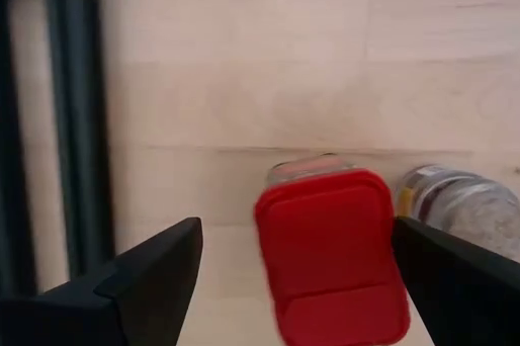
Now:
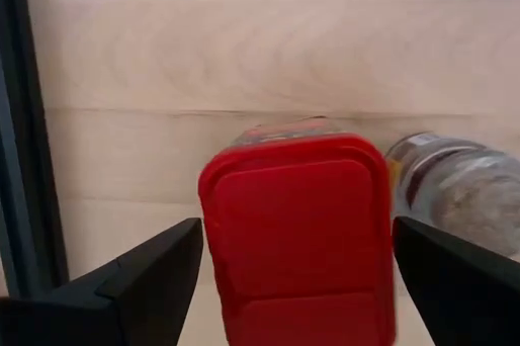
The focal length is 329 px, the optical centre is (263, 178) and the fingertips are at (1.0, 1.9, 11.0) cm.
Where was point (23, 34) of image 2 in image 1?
[101, 86]
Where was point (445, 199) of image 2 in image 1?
[452, 216]
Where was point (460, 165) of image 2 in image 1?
[461, 190]
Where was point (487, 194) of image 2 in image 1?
[483, 212]
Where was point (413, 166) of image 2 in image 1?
[423, 192]
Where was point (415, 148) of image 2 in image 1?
[424, 178]
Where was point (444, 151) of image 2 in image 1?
[448, 180]
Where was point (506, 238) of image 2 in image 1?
[500, 246]
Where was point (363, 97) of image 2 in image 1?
[379, 137]
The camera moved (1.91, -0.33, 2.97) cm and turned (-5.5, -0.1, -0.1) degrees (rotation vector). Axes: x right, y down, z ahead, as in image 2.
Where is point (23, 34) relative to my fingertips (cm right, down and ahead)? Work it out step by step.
Match in image 1: (101, 86)
Lens distortion: small
Without the rotation = (101, 86) rotated by (5.5, 0.1, 0.1) degrees = (97, 51)
Parallax in x = 97 − 23 = 74 px
Pixels from centre = 97 − 263 = -166 px
Depth = (focal length × move right − pixels from centre × move ahead) / parallax = (329 × 1.91 − (-166) × 2.97) / 74 = (628.39 − (-493.02)) / 74 = 1121.41 / 74 = 15.2 cm
Right of the camera ≈ -11.3 cm
Down from the camera ≈ -6.7 cm
From the fingertips = (right, down, depth) − fingertips = (-11.3, -6.7, 15.2) − (1.0, 1.9, 11.0) = (-12.3, -8.6, 4.2) cm
If I closed now, would that point be between the fingertips? no
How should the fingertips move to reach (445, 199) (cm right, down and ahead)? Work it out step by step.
Match in image 1: (452, 216)
Lens distortion: small
Without the rotation = (452, 216) rotated by (5.5, 0.1, 0.1) degrees = (451, 185)
Parallax in y = 185 − 199 = -14 px
Pixels from centre = 185 − 178 = 7 px
Depth = (focal length × move down − pixels from centre × move ahead) / parallax = (329 × (-0.33) − 7 × 2.97) / (-14) = (-108.57 − 20.79) / (-14) = -129.36 / (-14) = 9.2 cm
Right of the camera = (x − centre x) × depth / focal length = (445 − 263) × 9.2 / 329 = 5.1 cm
Down from the camera = (y − centre y) × depth / focal length = (199 − 178) × 9.2 / 329 = 0.6 cm
From the fingertips = (right, down, depth) − fingertips = (5.1, 0.6, 9.2) − (1.0, 1.9, 11.0) = (4.1, -1.3, -1.8) cm
If I closed now, would that point be between the fingertips? maybe
